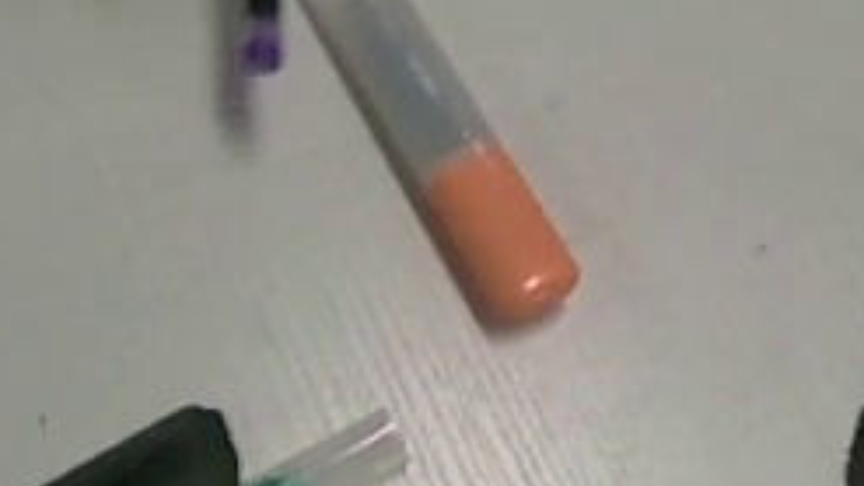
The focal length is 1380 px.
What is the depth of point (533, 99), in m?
0.38
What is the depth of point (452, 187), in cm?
34.6
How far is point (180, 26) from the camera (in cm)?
36.5
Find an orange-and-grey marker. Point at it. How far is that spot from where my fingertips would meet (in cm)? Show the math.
Where the fingertips would meet: pixel (541, 446), depth ≈ 14.9 cm
Orange-and-grey marker: pixel (515, 270), depth ≈ 34.0 cm
Ahead = object depth − fingertip depth = 34.0 − 14.9 = 19.1 cm
Right of the fingertips ≈ -1.4 cm
Down from the fingertips ≈ -2.2 cm
Total distance = √(ahead² + right² + down²) = √(19.1² + (-1.4)² + (-2.2)²) = 19.3 cm
